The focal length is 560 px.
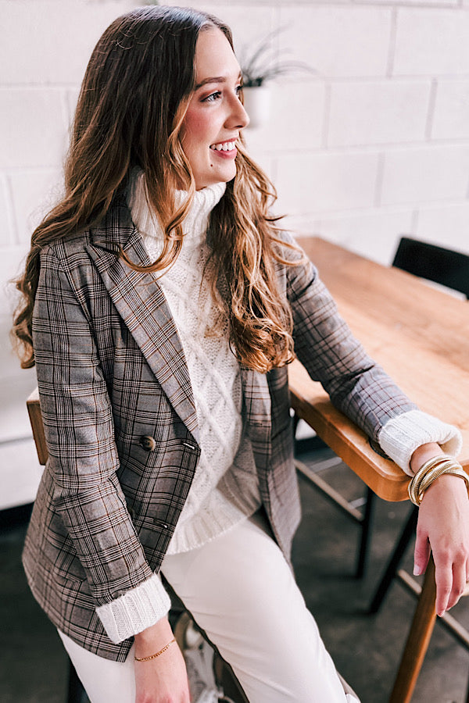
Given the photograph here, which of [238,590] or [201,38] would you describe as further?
[238,590]

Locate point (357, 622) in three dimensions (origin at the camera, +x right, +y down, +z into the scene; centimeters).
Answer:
(33, 73, 149)

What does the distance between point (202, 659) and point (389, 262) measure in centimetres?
155

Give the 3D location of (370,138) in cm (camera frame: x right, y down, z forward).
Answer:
(46, -72, 189)

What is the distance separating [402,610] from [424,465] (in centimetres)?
97

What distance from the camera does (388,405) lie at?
2.80 ft

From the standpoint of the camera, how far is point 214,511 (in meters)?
0.96

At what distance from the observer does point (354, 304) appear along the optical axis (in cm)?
136

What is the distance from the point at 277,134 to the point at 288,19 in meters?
0.31

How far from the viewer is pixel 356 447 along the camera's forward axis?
849 millimetres

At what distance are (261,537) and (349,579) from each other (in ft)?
2.65

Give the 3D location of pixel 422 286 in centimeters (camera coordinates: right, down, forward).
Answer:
(50, -17, 147)

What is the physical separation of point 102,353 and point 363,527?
3.55ft

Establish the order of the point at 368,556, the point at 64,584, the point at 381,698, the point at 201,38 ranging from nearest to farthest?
the point at 201,38, the point at 64,584, the point at 381,698, the point at 368,556

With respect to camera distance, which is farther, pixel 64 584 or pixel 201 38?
pixel 64 584

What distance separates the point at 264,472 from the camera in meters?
0.95

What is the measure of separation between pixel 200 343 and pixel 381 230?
4.59ft

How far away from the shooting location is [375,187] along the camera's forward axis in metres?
1.98

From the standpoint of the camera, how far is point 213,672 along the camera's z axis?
1.19 meters

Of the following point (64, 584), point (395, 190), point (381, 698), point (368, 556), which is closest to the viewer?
point (64, 584)

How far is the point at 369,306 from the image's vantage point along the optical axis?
4.42ft

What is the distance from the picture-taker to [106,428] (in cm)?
80

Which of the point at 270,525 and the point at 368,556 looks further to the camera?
the point at 368,556
